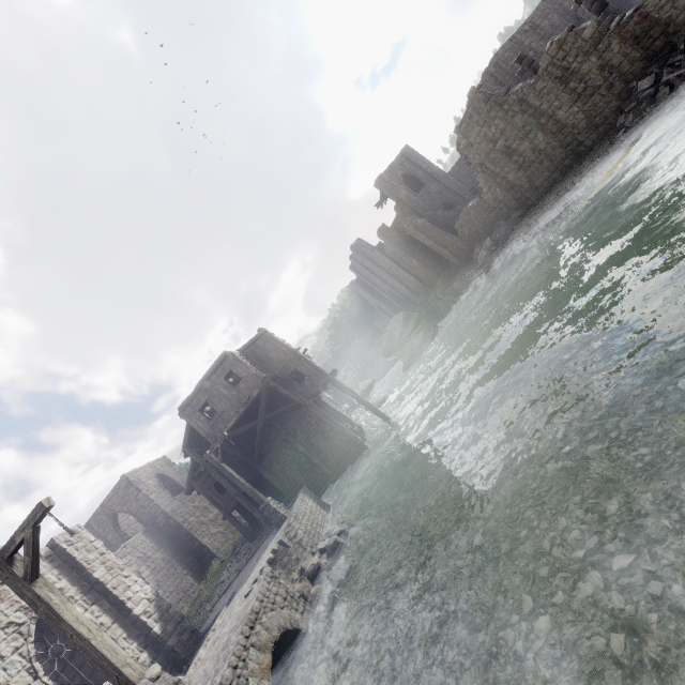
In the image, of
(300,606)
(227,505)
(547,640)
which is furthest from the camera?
(227,505)

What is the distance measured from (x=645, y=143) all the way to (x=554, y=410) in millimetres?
12505

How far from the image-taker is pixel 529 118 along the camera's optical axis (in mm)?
18641

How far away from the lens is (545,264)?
15.3 metres

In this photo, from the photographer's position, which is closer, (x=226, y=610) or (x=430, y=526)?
(x=430, y=526)

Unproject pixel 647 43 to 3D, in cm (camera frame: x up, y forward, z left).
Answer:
(1172, 1342, -1193)

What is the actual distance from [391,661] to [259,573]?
7.35 m

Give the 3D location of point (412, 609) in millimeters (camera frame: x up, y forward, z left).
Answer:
(-4913, 6301, -1290)

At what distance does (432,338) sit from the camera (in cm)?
2928

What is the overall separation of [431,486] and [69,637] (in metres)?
8.16

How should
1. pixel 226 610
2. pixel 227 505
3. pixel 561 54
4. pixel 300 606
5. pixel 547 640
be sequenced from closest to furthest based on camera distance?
pixel 547 640
pixel 300 606
pixel 226 610
pixel 561 54
pixel 227 505

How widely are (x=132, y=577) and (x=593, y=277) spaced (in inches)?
763

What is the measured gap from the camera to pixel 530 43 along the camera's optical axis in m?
26.8

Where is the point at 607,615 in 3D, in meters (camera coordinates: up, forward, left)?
(-2.88, 3.61, -2.79)

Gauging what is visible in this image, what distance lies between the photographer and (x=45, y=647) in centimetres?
1258

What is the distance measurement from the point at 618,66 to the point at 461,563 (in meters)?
20.3

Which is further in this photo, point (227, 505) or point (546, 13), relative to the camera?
point (546, 13)

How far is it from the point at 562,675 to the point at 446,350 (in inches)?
734

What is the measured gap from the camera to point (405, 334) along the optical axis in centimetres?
3900

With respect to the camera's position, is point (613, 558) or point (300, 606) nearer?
point (613, 558)

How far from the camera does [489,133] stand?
20.9 meters

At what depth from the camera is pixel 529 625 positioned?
4.23 m

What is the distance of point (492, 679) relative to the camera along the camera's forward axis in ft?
13.5
